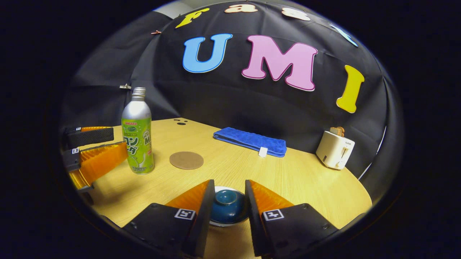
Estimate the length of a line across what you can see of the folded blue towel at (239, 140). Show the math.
Physical span ≈ 37.0 cm
Edge pixels: (213, 134), (286, 151)
Span in pixels = √((286 - 213)² + (151 - 134)²) = 75 px
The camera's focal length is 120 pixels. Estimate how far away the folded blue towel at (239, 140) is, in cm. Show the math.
Depth = focal length × physical span / span in pixels = 120 × 37.0 / 75 = 59.2 cm
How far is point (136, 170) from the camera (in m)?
0.174
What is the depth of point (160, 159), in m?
0.275
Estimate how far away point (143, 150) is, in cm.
17.9
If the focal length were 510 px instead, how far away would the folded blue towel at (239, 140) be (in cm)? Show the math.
Depth = focal length × physical span / span in pixels = 510 × 37.0 / 75 = 251.6 cm
